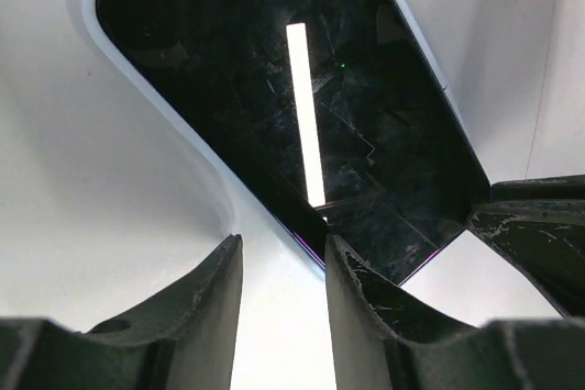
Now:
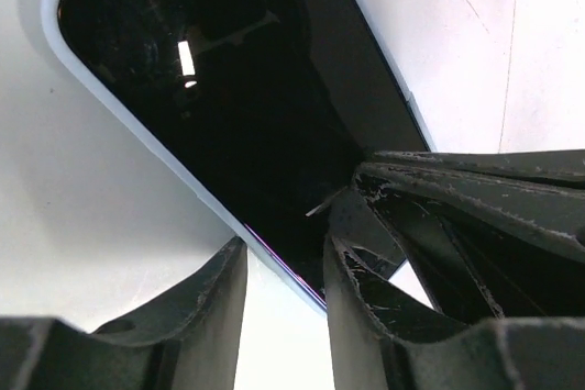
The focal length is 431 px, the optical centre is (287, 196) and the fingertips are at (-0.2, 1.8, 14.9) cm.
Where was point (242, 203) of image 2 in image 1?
[268, 190]
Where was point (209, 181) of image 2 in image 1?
[237, 166]
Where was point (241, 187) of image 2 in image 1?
[266, 171]
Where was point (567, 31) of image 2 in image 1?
out of view
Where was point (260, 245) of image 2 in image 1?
[283, 228]
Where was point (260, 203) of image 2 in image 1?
[284, 188]
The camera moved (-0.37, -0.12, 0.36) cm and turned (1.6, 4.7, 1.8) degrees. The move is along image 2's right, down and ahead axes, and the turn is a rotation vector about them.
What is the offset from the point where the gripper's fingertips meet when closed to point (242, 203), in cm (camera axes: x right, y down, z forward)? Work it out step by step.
Same point in image 1: (268, 190)
Lens distortion: small, but the point shifts too little to triangulate reliably
Depth ~ 13.7 cm
Right of the camera = (x - centre x) * depth / focal length = (242 - 287) * 13.7 / 431 = -1.4 cm
Down from the camera = (y - centre y) * depth / focal length = (203 - 196) * 13.7 / 431 = 0.2 cm
From the fingertips = (right, down, depth) - fingertips = (-1.4, 0.2, 13.7) - (-0.2, 1.8, 14.9) = (-1.2, -1.6, -1.2) cm
Is that point where the fingertips would close? no
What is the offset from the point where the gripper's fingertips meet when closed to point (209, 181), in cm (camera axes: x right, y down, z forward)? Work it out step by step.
Same point in image 1: (237, 166)
Lens distortion: small
Corrected for the turn = (237, 166) rotated by (-1.6, -4.7, -1.8) degrees = (200, 180)
Shift in x = 200 - 209 = -9 px, too small to triangulate
Depth ~ 13.0 cm
Right of the camera = (x - centre x) * depth / focal length = (209 - 287) * 13.0 / 431 = -2.4 cm
Down from the camera = (y - centre y) * depth / focal length = (181 - 196) * 13.0 / 431 = -0.5 cm
From the fingertips = (right, down, depth) - fingertips = (-2.4, -0.5, 13.0) - (-0.2, 1.8, 14.9) = (-2.2, -2.3, -1.9) cm
Is that point where the fingertips would close? no
